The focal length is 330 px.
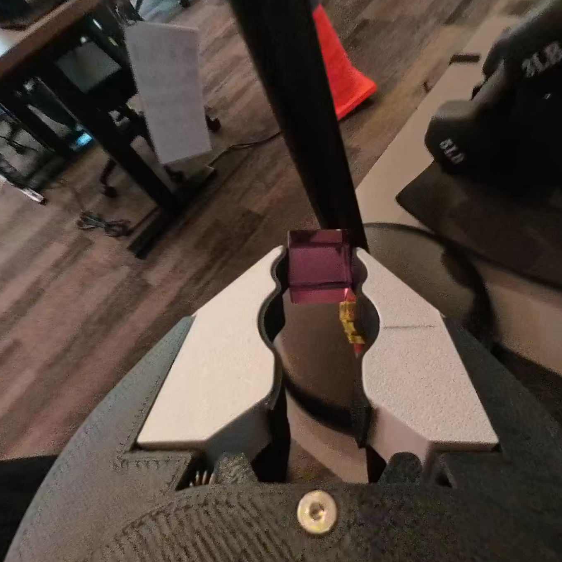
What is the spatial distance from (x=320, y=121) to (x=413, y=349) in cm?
11.6

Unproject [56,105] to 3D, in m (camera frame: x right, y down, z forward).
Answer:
(-0.936, -0.745, 1.546)

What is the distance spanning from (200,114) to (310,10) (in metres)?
1.491

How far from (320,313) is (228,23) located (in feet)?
9.528

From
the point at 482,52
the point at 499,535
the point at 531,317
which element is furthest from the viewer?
the point at 482,52

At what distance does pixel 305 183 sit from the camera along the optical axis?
0.617ft

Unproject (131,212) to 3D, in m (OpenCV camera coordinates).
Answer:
(-0.728, -0.340, 1.767)

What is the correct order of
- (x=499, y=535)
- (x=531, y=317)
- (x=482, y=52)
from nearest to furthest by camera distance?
(x=499, y=535)
(x=531, y=317)
(x=482, y=52)

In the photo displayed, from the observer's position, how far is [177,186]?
5.754ft

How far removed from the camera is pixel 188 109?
138.7 cm

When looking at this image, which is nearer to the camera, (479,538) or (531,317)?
(479,538)

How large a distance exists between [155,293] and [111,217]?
0.612 metres

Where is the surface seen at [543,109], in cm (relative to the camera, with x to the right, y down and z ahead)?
(24.7, -16.2, 28.6)

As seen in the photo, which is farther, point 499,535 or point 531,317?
point 531,317

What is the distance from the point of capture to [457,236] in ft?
1.169

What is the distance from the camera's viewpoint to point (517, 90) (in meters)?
0.291

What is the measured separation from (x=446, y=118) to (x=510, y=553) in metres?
0.369

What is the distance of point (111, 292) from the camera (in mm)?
1543

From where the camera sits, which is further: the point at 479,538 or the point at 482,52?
the point at 482,52

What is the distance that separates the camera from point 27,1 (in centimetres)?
111.0

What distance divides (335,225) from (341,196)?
2.3 centimetres

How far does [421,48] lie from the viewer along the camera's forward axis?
1.691m

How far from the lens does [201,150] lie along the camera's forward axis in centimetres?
149.0
